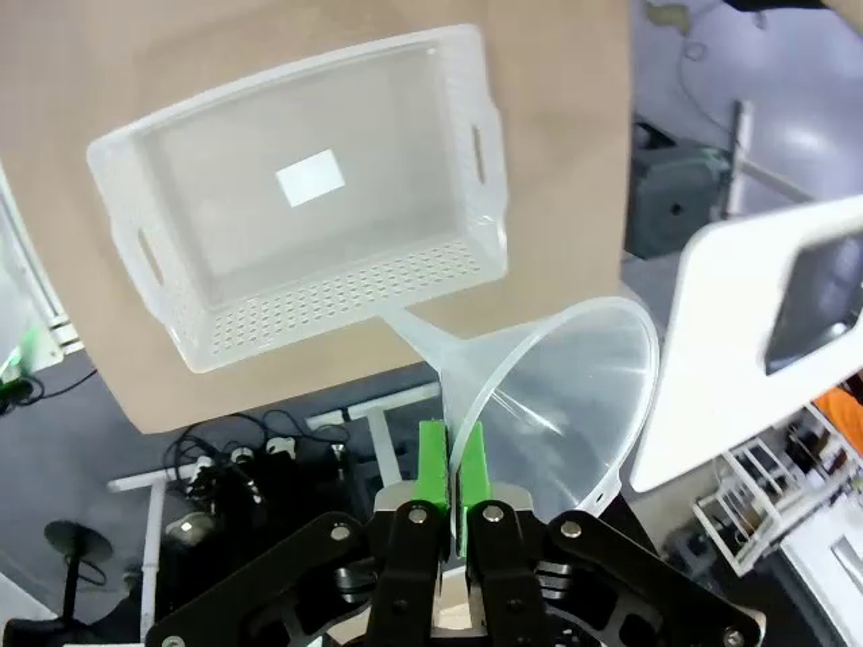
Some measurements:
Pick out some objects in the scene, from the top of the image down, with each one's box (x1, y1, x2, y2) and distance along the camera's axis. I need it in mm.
1. white plastic basket: [88, 26, 507, 372], 400 mm
2. orange cloth: [814, 388, 863, 456], 2245 mm
3. white metal cart: [692, 404, 863, 577], 2518 mm

